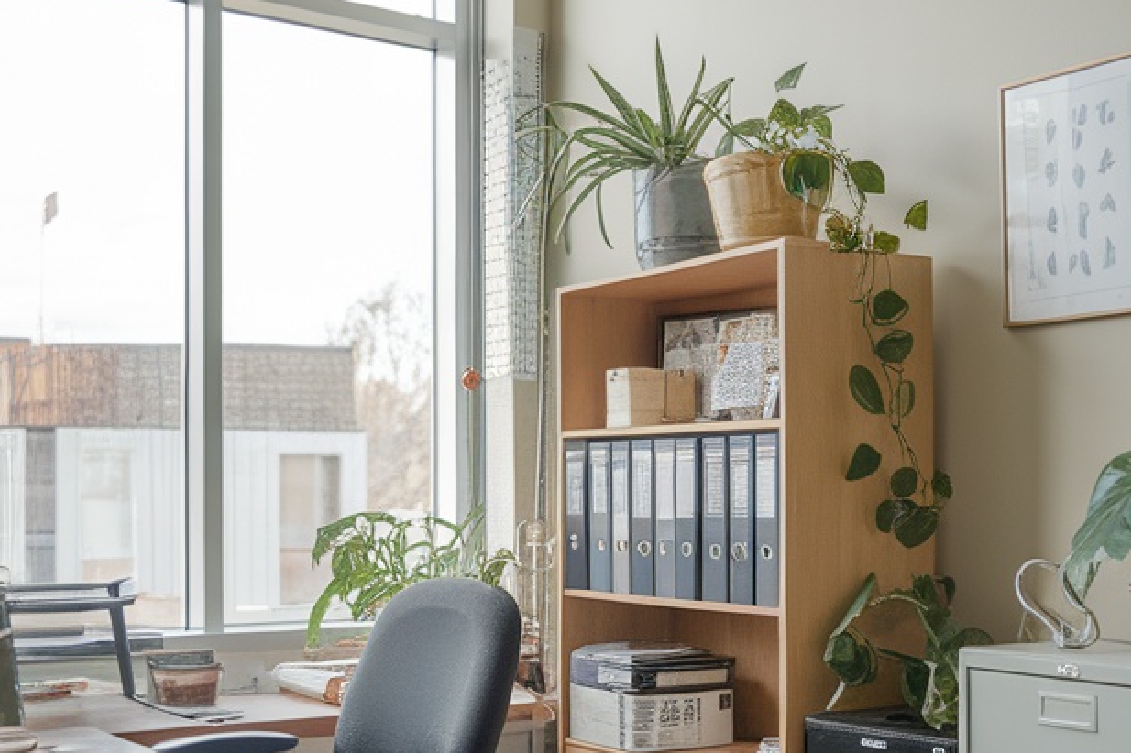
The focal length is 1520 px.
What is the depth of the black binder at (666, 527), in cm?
331.4
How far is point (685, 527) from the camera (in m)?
3.24
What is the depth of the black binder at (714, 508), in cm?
315.6
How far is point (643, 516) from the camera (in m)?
3.40
